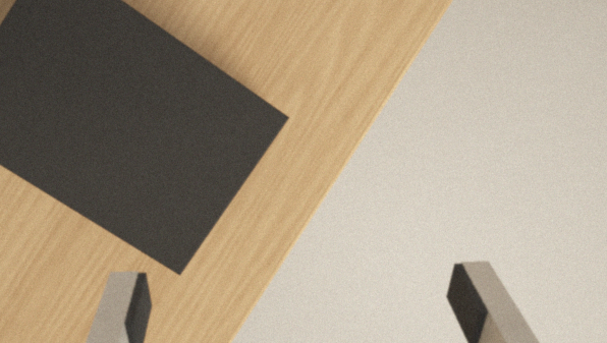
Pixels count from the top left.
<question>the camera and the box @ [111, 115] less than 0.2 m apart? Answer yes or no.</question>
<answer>Yes.</answer>
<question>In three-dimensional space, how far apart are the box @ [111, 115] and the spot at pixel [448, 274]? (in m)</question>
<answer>The distance separating the box @ [111, 115] and the spot at pixel [448, 274] is roughly 1.225 m.</answer>
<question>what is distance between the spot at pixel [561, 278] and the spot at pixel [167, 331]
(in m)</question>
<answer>The straight-line distance between the spot at pixel [561, 278] and the spot at pixel [167, 331] is 1.341 m.</answer>
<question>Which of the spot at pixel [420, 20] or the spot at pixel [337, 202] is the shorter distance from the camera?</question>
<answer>The nearer to the camera, of the spot at pixel [420, 20] and the spot at pixel [337, 202], is the spot at pixel [420, 20].</answer>
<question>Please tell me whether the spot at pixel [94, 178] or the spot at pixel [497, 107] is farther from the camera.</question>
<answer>Comparing how far the spot at pixel [94, 178] and the spot at pixel [497, 107] are from the camera, the farther is the spot at pixel [497, 107].</answer>
